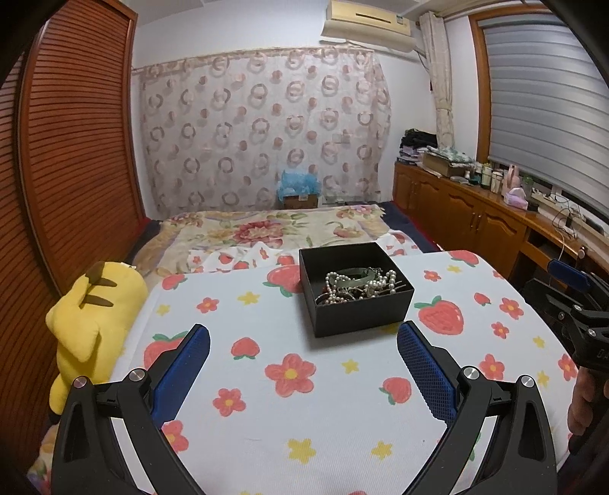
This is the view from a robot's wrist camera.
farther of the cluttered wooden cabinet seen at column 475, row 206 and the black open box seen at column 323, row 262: The cluttered wooden cabinet
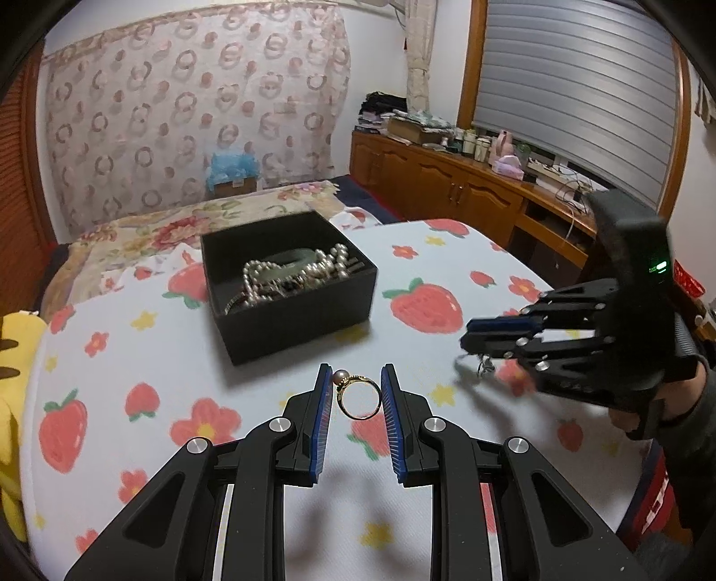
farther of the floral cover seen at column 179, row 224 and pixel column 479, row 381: The floral cover seen at column 179, row 224
